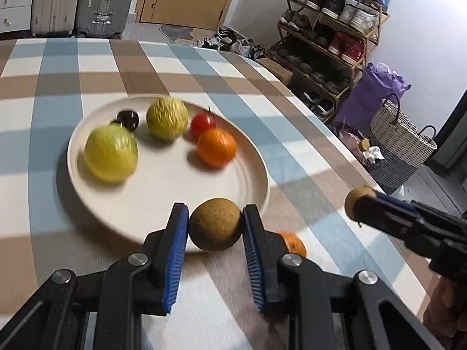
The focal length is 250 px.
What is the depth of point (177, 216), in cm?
11.3
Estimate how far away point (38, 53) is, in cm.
34.5
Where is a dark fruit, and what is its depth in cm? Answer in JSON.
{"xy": [128, 118], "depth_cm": 26.4}
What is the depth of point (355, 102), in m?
1.339
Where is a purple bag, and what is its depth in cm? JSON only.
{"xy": [378, 81], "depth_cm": 116.6}
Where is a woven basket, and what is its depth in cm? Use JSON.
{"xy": [403, 146], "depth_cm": 89.6}
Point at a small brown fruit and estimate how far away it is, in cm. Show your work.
Location: (215, 228)
Opposite edges: (214, 198), (214, 251)
Apparent size = 251 − 198 = 53 px
Real size ≈ 2.7 cm
Depth = focal length × real size ÷ apparent size = 250 × 2.7 ÷ 53 = 12.7 cm
